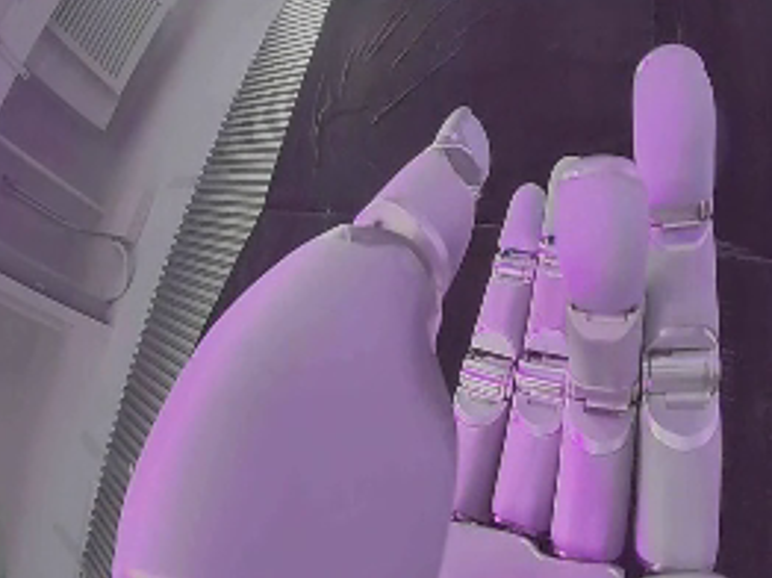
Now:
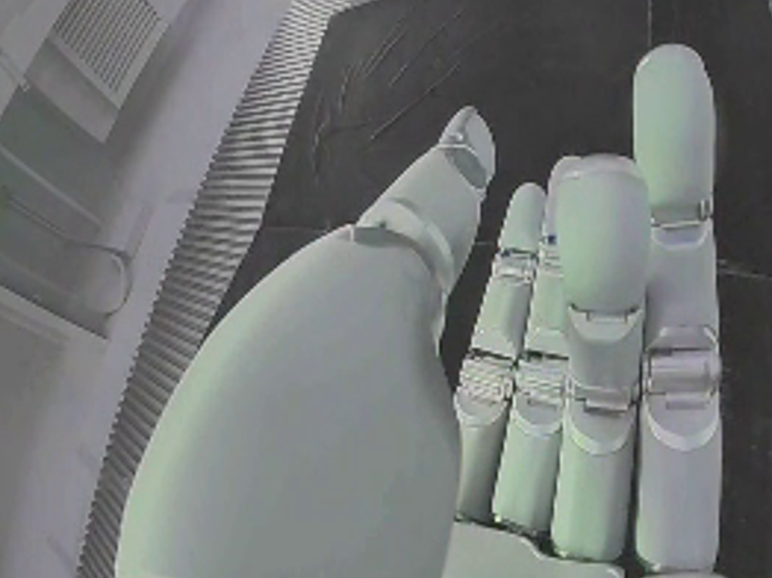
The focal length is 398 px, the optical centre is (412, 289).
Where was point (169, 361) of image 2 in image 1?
[172, 346]
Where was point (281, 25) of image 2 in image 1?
[282, 7]
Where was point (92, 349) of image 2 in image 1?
[96, 336]
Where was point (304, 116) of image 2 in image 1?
[306, 99]
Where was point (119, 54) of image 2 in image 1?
[119, 41]
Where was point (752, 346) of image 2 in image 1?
[754, 330]
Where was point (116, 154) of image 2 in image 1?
[117, 141]
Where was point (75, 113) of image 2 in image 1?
[75, 101]
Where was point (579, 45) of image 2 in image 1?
[581, 28]
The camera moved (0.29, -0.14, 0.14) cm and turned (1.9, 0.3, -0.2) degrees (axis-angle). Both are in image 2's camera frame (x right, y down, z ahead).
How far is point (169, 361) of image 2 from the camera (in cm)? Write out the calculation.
Match in image 1: (172, 346)
Lens distortion: too large to triangulate
Depth by eye ~ 107.2 cm
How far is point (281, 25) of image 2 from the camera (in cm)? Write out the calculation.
Match in image 1: (282, 7)
Lens distortion: too large to triangulate
Depth by eye ~ 151.7 cm
